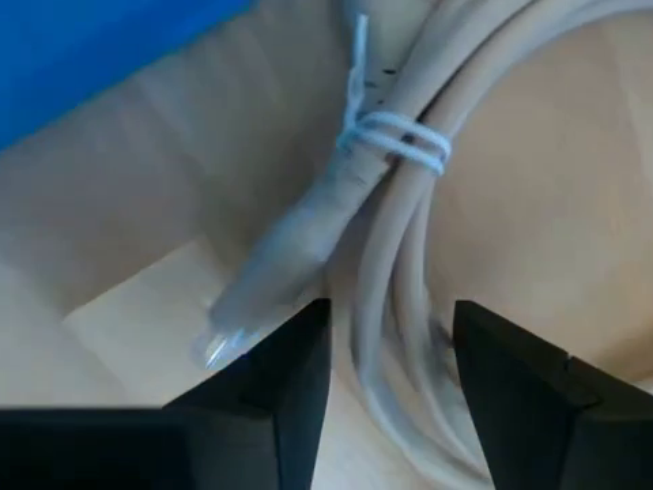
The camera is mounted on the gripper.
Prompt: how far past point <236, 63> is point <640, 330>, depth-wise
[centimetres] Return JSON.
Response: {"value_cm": 3.0}

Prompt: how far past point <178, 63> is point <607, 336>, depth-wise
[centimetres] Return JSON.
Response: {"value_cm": 3.0}

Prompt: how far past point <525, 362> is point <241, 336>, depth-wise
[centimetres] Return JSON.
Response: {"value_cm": 3.3}

